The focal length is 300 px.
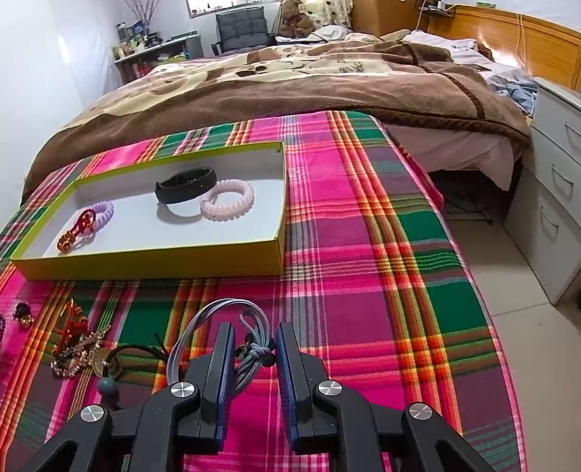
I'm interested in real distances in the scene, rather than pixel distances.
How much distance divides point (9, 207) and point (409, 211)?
178.9 cm

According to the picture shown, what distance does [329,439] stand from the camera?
2.40 inches

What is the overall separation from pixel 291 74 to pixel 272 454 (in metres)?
1.032

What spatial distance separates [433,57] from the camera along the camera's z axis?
1.049m

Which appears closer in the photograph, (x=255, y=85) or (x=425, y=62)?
(x=255, y=85)

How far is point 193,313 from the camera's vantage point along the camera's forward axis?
184 mm

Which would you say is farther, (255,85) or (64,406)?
(255,85)

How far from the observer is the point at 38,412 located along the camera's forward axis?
12.1 centimetres

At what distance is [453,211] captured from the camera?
101.0 cm

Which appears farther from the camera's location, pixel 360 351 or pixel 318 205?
pixel 318 205

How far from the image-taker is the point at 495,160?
699 mm

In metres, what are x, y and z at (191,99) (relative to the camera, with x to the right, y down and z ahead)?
(-0.289, -0.423, 0.802)

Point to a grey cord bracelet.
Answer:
(206, 324)

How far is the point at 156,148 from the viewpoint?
417mm

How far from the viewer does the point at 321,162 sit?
12.49 inches

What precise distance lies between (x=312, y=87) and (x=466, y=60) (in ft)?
3.021

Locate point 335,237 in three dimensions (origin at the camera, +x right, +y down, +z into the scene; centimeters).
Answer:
(3.5, 0.1, 22.5)

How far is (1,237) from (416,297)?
0.539m
